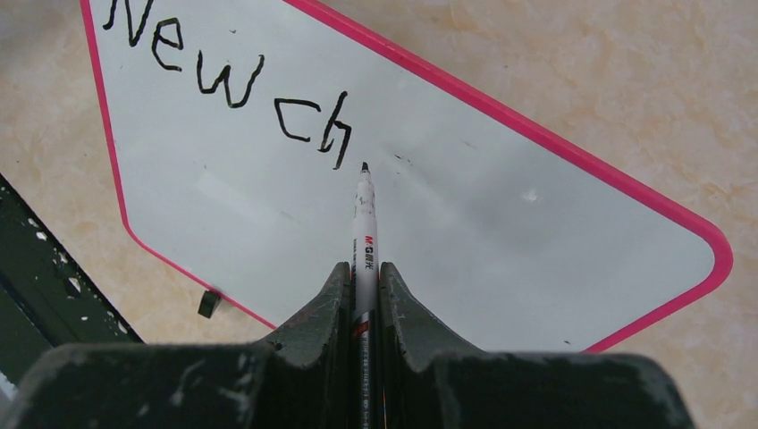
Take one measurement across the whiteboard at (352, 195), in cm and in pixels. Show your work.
Physical size ≈ 35.0 cm
Endpoints: (91, 49), (614, 342)
Size in the image = √((614 - 91)² + (342 - 49)²) = 599 px
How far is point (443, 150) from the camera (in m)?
0.18
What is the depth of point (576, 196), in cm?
17.1
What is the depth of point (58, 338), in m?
0.38
